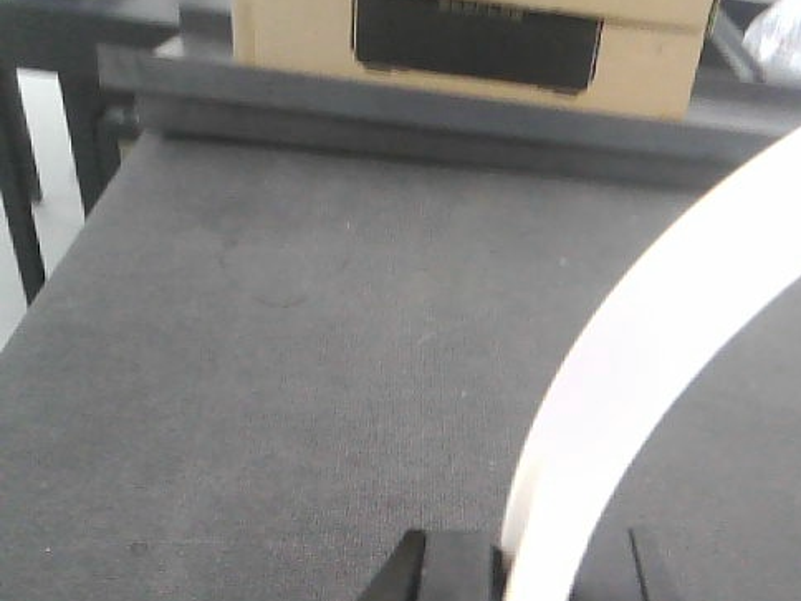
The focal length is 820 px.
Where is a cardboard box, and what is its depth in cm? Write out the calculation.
Location: (616, 52)
Opposite edges: (235, 53), (699, 53)
Apparent span = 699 - 235 = 464 px
True span ≈ 45.5 cm
Depth = focal length · true span / apparent span = 820 · 45.5 / 464 = 80.4 cm
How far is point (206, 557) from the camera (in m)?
0.447
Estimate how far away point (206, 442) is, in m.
0.512
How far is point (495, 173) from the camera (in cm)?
86.1
